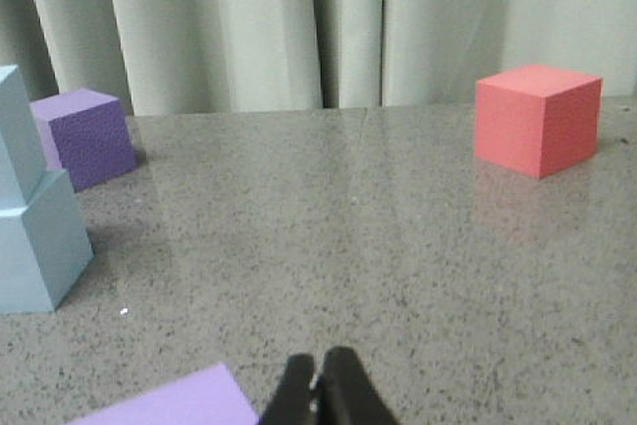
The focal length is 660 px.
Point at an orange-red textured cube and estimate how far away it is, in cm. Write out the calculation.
Position in the image: (537, 111)
Edge pixels: (476, 116), (597, 125)
Span in pixels = sqrt((597 - 476)^2 + (125 - 116)^2) = 121 px
Actual span ≈ 8.3 cm
Depth = focal length * actual span / span in pixels = 660 * 8.3 / 121 = 45.3 cm
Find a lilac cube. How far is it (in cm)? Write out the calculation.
Position in the image: (85, 136)
Edge pixels: (72, 91), (98, 183)
Span in pixels = sqrt((98 - 72)^2 + (183 - 91)^2) = 96 px
Actual span ≈ 7.9 cm
Depth = focal length * actual span / span in pixels = 660 * 7.9 / 96 = 54.3 cm
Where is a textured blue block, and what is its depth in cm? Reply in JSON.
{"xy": [16, 259], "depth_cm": 35.2}
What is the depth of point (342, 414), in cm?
9.1
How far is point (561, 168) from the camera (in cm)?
46.9
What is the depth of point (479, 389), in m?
0.281
